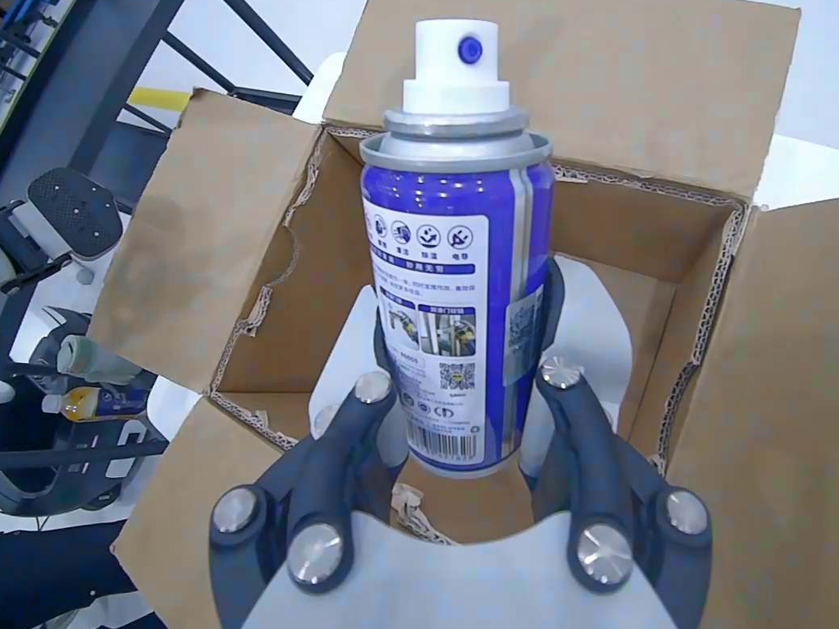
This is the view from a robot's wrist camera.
- To reach the box located at <831, 411>, does the spray can located at <456, 181> need to go left or right, judging by the image? Format: JSON
- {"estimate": "right"}
- does moving the box located at <831, 411> to the spray can located at <456, 181> mean bringing it closer to the camera or farther from the camera? Format: JSON
- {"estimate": "closer"}
- Which way, up or down in the image, would the box located at <831, 411> have to slide to end up at the spray can located at <456, 181>? Format: JSON
- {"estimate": "up"}
- Is the width of the spray can located at <456, 181> larger than 3 inches? Format: JSON
- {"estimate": false}
